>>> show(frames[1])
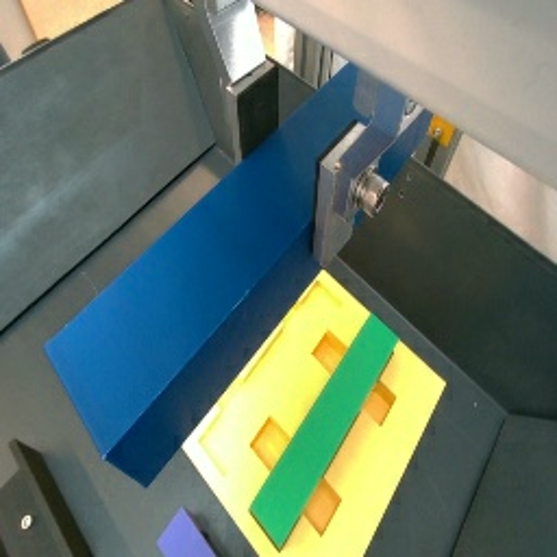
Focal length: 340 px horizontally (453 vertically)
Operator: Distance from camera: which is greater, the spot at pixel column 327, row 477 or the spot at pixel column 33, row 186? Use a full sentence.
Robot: The spot at pixel column 33, row 186 is the more distant one.
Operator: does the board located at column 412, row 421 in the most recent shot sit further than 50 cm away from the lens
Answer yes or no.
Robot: no
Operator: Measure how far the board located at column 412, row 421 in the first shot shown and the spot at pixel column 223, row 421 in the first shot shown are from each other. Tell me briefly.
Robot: Looks like 20.0 cm.
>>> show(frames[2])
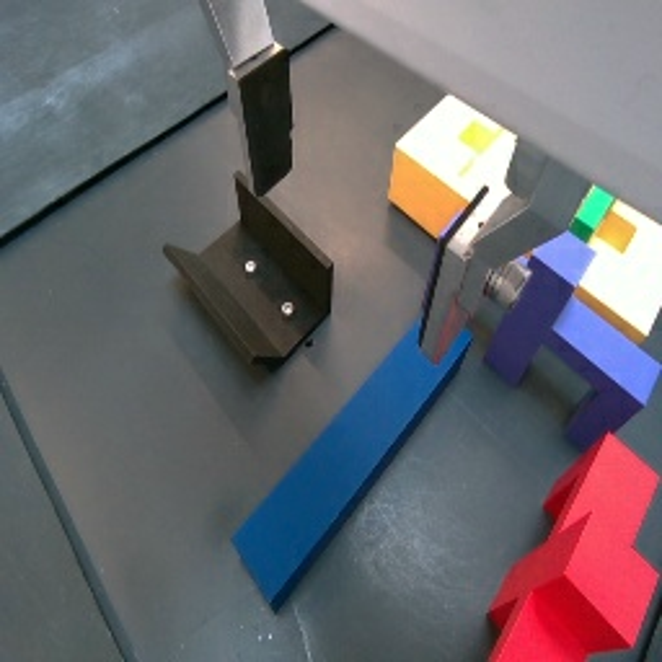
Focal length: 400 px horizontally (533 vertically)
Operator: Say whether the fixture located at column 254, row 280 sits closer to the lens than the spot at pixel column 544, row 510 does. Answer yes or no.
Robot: no
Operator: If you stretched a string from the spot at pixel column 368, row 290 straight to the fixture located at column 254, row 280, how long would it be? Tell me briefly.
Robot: About 10.3 cm, straight-line.
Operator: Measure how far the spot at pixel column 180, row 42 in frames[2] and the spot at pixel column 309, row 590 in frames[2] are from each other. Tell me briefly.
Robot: Around 45.3 cm.
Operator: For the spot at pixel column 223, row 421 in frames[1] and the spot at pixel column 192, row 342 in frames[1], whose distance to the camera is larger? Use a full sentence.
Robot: The spot at pixel column 223, row 421 in frames[1] is deeper.
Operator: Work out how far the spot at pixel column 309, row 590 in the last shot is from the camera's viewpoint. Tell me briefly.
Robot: That's 26.1 cm.
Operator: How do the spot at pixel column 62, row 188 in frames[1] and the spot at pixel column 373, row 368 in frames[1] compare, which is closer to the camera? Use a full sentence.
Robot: The spot at pixel column 373, row 368 in frames[1] is nearer the lens.
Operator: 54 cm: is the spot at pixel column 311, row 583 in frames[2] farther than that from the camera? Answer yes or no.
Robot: no
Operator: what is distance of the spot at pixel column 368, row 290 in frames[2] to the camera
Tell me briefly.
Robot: Close to 36.7 cm.
